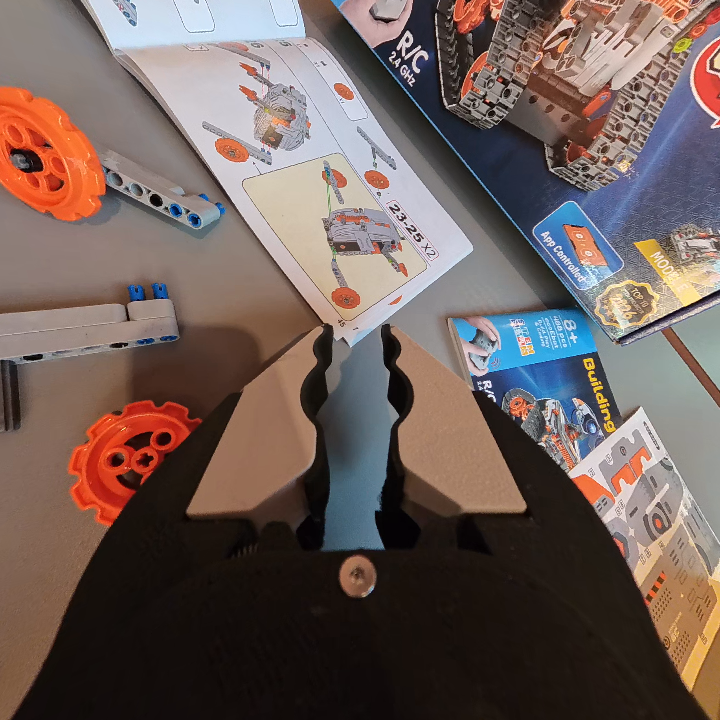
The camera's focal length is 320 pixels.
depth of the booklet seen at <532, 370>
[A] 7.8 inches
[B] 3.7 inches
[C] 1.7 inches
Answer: A
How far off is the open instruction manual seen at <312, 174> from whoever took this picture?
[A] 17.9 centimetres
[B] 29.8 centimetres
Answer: A
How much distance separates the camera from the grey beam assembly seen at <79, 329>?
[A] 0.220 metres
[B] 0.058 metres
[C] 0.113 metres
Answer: C
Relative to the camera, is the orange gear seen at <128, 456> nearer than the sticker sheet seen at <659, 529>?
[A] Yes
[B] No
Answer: A
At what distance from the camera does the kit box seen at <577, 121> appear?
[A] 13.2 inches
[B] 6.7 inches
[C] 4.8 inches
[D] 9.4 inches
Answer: B
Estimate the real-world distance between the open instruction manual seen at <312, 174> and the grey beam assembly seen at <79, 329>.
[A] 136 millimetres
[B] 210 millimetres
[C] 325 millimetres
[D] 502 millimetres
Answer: A
